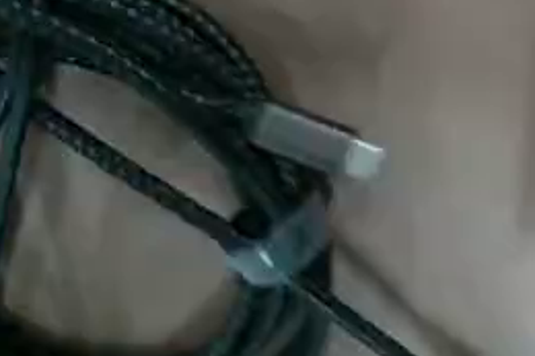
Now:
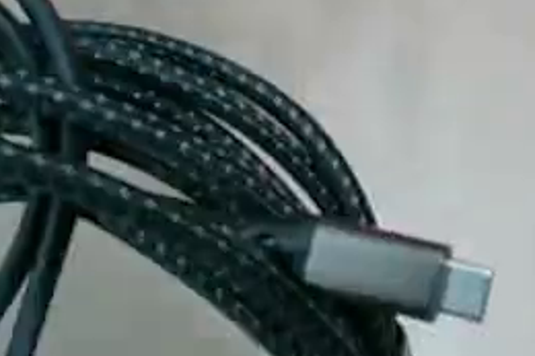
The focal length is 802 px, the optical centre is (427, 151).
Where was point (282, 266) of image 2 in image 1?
moved
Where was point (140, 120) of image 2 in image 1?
moved
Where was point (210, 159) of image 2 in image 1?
moved
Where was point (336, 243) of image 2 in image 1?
moved
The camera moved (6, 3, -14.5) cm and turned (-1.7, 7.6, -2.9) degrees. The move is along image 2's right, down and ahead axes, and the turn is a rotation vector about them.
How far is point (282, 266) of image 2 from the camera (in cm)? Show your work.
Same point in image 1: it moved, so can't triangulate
Depth ≈ 12.5 cm
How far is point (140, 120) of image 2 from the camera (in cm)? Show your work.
Same point in image 1: it moved, so can't triangulate
Depth ≈ 12.5 cm
